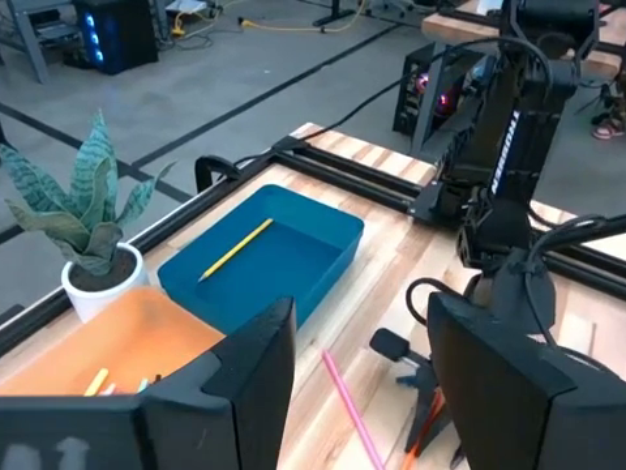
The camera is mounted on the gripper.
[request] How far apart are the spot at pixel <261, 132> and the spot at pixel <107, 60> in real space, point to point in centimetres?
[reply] around 143.9 cm
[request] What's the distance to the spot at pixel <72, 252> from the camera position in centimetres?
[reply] around 46.8 cm
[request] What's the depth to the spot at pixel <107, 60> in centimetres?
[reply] around 309.9 cm
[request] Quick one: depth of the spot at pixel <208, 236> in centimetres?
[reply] around 61.5 cm
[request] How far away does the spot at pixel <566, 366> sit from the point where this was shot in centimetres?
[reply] around 6.5 cm
